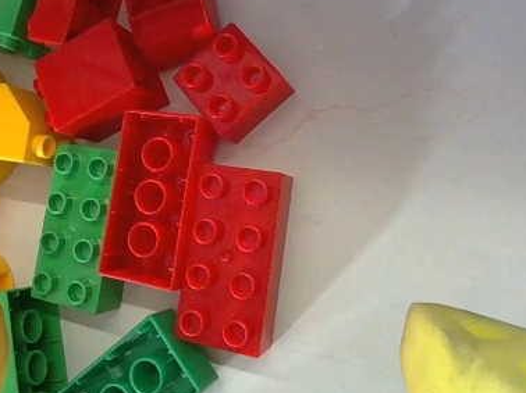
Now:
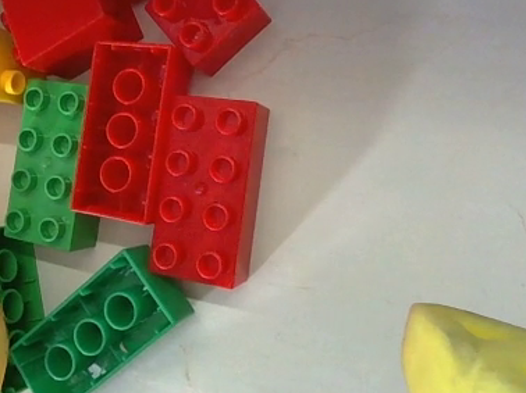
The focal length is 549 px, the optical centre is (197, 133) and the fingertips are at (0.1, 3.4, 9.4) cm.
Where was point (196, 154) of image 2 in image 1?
[223, 223]
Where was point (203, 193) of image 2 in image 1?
[230, 261]
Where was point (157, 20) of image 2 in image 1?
[185, 90]
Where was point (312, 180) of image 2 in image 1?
[335, 249]
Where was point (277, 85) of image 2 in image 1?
[301, 155]
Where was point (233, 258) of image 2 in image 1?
[258, 327]
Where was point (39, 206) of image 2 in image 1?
[67, 268]
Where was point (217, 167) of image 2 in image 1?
[243, 236]
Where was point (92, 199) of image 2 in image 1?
[120, 263]
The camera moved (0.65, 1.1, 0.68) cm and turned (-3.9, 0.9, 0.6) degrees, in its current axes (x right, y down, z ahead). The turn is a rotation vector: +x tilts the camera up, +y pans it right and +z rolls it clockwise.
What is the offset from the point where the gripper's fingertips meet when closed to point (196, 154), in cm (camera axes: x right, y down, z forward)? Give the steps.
Match in image 1: (223, 223)
Lens distortion: small
With the camera's turn undone = (223, 223) rotated by (3.9, -0.9, -0.6) degrees = (215, 185)
Parallax in y = 185 - 154 = 31 px
Pixels from centre = 185 - 133 = 52 px
Depth = (focal length * move down - pixels from centre * move ahead) / parallax = (549 * 1.1 - 52 * 0.68) / 31 = (603.9 - 35.36) / 31 = 568.54 / 31 = 18.3 cm
Right of the camera = (x - centre x) * depth / focal length = (196 - 197) * 18.3 / 549 = 0.0 cm
Down from the camera = (y - centre y) * depth / focal length = (154 - 133) * 18.3 / 549 = 0.7 cm
Offset = (right, down, depth) - fingertips = (0.0, 0.7, 18.3) - (0.1, 3.4, 9.4) = (-0.1, -2.7, 8.9) cm
If I closed now, would that point be between the fingertips? no
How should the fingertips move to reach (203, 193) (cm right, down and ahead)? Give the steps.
Match in image 1: (230, 261)
Lens distortion: small
With the camera's turn undone = (230, 261) rotated by (3.9, -0.9, -0.6) degrees = (222, 222)
Parallax in y = 222 - 193 = 29 px
Pixels from centre = 222 - 133 = 89 px
Depth = (focal length * move down - pixels from centre * move ahead) / parallax = (549 * 1.1 - 89 * 0.68) / 29 = (603.9 - 60.52) / 29 = 543.38 / 29 = 18.7 cm
Right of the camera = (x - centre x) * depth / focal length = (203 - 197) * 18.7 / 549 = 0.2 cm
Down from the camera = (y - centre y) * depth / focal length = (193 - 133) * 18.7 / 549 = 2.0 cm
Offset = (right, down, depth) - fingertips = (0.2, 2.0, 18.7) - (0.1, 3.4, 9.4) = (0.1, -1.4, 9.3) cm
If I closed now, would that point be between the fingertips? no
